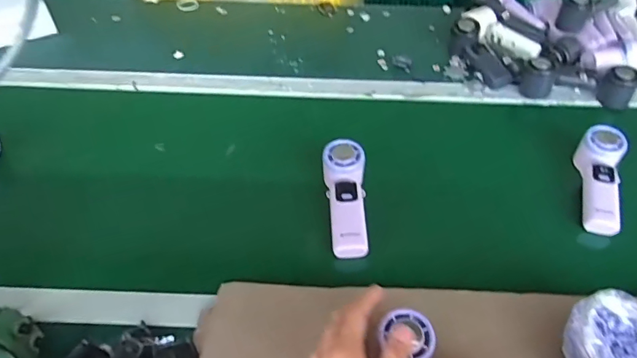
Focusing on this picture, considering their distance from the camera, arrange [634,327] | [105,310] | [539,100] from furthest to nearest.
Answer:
1. [539,100]
2. [105,310]
3. [634,327]

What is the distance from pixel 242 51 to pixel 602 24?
2.259ft

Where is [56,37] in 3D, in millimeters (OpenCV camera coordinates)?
(-494, -266, 939)

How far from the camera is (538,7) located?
36.09 inches

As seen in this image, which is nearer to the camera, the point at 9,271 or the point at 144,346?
the point at 144,346

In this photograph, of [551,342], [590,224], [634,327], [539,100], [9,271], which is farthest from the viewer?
[539,100]

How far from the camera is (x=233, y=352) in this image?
1.580 ft

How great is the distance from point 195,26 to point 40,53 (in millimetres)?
279

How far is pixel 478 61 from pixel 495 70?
0.132 feet

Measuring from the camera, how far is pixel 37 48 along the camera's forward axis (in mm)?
902

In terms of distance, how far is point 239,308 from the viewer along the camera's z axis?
52.2cm

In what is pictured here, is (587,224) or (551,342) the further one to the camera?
(587,224)

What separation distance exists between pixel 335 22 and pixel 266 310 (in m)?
0.665

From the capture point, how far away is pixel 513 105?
81.1cm

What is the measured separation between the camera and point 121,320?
518 millimetres

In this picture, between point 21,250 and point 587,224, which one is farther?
point 21,250

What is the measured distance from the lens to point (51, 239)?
74.7 centimetres

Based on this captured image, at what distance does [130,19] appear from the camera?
39.50 inches

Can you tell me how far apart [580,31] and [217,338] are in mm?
817

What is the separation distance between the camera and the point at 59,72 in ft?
2.752

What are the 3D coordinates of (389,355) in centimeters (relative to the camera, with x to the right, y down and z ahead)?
(6.2, 15.4, 39.7)

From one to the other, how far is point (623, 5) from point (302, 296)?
0.856m

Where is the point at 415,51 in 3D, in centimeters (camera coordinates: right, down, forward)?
(18.7, -24.0, 89.3)
